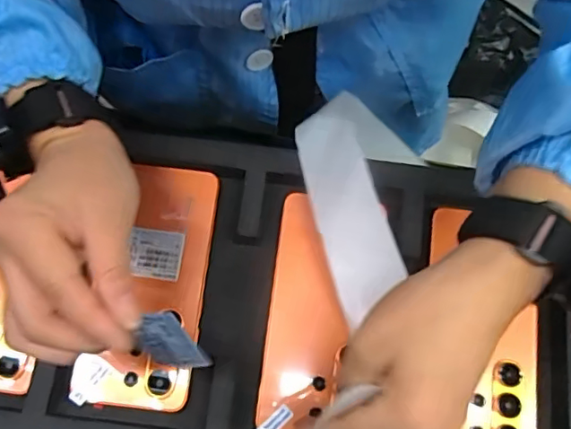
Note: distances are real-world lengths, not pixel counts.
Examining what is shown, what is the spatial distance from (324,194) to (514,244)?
151mm

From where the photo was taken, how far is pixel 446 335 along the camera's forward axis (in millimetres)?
237

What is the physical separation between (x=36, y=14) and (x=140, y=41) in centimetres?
13.9

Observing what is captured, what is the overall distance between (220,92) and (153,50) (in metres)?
0.060

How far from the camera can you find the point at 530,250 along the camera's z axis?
23.6 centimetres

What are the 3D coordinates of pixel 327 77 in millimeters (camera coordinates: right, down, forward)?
(32, -104, 416)

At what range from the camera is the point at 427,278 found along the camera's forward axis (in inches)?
9.90

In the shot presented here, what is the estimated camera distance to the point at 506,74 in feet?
2.431

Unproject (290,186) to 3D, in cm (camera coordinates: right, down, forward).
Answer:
(0.4, -2.0, 39.9)

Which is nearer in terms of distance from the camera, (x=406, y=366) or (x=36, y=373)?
(x=406, y=366)

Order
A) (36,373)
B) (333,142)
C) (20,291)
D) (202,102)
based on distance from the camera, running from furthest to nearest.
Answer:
(202,102)
(333,142)
(36,373)
(20,291)

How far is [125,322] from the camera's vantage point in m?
0.237

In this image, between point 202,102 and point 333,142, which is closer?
point 333,142

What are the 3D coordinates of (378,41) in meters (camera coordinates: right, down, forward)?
(0.067, -0.125, 0.397)

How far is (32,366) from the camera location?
1.143 ft

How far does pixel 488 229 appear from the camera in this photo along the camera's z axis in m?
0.254

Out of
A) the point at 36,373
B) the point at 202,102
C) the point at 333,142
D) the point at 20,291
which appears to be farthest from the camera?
the point at 202,102

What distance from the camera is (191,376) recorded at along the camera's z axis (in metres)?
0.357

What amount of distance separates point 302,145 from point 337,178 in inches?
1.85

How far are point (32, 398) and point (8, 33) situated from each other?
0.218m

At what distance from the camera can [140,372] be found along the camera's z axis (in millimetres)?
355

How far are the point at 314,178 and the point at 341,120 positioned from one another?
2.00 inches
